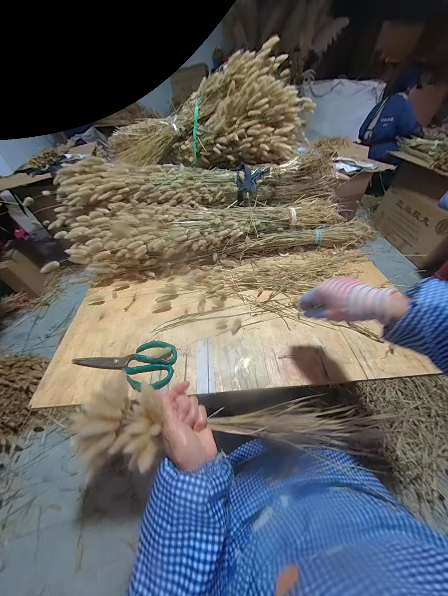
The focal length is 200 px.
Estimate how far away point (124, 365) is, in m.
0.440
